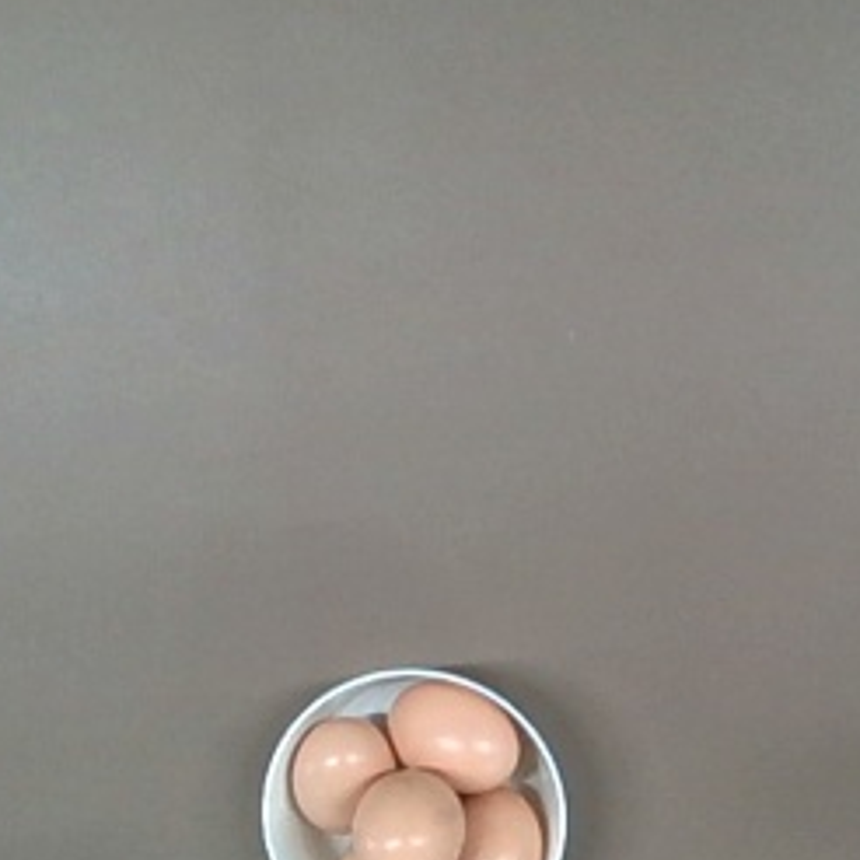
**Would the bowl at [305, 854] overhang the gripper less than the egg at [452, 732] does?**
No.

**Which would take less wrapping paper to cover completely, the bowl at [305, 854] or the egg at [452, 732]?**
The egg.

